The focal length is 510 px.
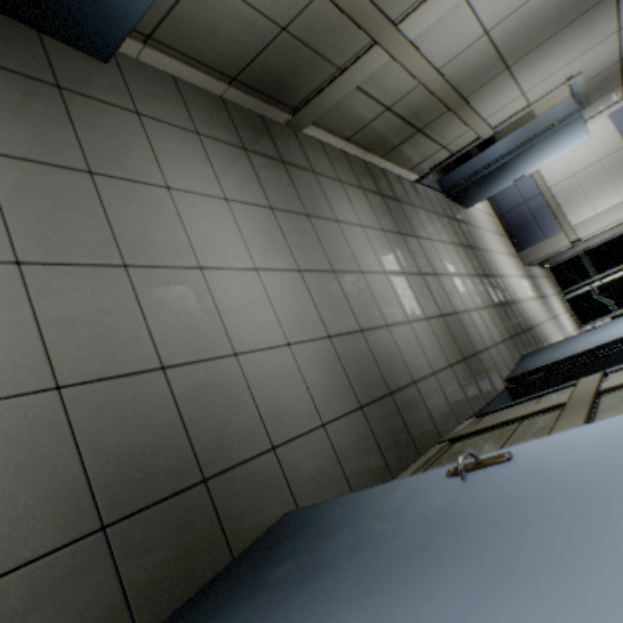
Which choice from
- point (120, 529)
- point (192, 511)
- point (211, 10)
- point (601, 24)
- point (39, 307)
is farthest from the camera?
point (601, 24)

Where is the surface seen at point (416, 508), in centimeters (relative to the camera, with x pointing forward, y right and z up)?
(163, 31, -62)

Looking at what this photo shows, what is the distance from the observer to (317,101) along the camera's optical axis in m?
4.43

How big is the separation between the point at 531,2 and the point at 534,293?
7.59m

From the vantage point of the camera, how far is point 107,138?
99.6 inches

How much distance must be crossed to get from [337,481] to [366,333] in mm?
1396

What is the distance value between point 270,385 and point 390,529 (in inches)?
49.4

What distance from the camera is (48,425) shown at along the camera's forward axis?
1617mm

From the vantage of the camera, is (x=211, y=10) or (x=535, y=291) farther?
(x=535, y=291)

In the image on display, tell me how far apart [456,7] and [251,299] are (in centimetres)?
298

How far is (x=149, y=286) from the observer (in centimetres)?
229

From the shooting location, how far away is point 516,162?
8.26 meters

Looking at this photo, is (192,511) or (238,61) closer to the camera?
(192,511)

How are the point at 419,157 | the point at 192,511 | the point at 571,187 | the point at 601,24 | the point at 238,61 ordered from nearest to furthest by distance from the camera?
the point at 192,511 < the point at 238,61 < the point at 601,24 < the point at 419,157 < the point at 571,187

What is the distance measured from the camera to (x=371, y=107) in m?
5.01

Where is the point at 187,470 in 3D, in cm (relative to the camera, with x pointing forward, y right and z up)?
(200, -51, -64)

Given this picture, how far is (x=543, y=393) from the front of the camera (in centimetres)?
441

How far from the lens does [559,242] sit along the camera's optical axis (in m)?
11.5

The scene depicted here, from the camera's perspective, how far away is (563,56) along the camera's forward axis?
5.84 m

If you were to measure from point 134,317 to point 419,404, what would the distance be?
8.57ft

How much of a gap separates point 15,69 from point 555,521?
105 inches

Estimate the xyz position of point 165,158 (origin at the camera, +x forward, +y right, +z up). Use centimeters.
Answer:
(286, -85, 87)

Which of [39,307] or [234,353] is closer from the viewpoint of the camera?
[39,307]
